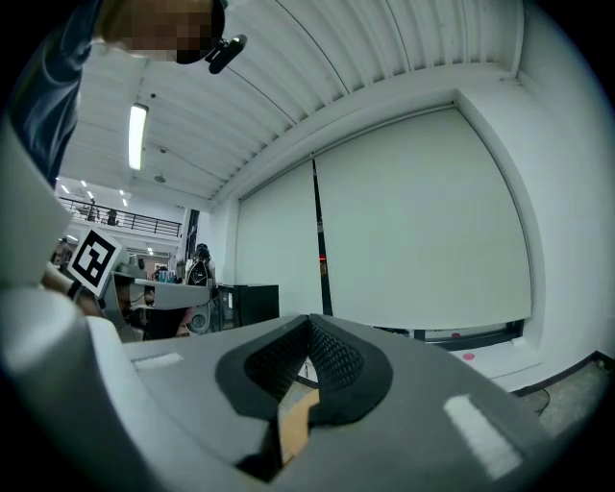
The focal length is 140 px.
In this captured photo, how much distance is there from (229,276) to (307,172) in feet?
6.767

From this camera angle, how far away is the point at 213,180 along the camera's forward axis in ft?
7.813

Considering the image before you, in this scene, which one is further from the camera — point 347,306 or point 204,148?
point 204,148

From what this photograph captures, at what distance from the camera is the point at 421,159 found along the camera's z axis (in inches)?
35.10

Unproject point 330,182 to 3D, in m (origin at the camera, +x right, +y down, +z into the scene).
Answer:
(0.223, -0.647, 1.429)

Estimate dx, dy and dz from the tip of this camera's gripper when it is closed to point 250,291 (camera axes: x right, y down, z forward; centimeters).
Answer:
(-40.3, 28.2, 84.5)

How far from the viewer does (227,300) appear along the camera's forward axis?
924 millimetres

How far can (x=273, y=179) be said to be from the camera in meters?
1.996

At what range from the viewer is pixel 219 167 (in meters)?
2.071

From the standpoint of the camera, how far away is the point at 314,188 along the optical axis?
1534 mm

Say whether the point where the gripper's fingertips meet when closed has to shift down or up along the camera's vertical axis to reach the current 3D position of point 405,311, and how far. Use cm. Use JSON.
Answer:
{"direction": "down", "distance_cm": 45.0}

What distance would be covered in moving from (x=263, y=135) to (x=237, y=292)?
1.884 metres

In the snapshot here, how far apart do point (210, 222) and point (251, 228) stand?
5.174 feet

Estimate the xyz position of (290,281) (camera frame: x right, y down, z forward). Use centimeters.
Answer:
(-20.0, 41.2, 157.7)

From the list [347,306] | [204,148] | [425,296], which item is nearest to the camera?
[425,296]

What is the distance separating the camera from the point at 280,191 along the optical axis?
74.10 inches

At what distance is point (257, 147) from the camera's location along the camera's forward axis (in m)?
1.778

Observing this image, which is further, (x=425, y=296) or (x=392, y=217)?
(x=392, y=217)

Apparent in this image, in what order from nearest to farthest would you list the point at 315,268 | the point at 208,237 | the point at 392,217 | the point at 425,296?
the point at 425,296 → the point at 392,217 → the point at 315,268 → the point at 208,237

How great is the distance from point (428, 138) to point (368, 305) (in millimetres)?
1494

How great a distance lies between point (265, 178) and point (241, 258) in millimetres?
1354

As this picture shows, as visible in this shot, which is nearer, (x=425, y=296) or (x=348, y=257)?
(x=425, y=296)

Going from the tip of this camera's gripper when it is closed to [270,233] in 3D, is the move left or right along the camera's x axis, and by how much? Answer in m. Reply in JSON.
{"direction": "left", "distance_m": 0.501}

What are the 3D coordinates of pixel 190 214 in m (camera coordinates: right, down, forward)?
(-6.522, -1.629, 6.637)

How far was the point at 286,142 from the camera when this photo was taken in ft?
5.128

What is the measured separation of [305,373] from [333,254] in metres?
1.157

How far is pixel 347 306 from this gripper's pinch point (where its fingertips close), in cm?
123.9
